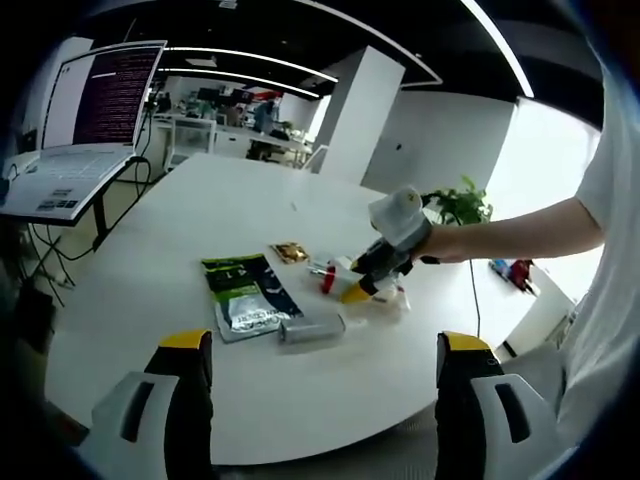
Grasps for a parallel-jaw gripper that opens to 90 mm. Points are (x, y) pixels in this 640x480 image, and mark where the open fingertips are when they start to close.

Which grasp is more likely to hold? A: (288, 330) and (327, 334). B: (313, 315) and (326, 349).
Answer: B

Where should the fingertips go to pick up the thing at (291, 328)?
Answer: [[301, 311], [314, 356]]

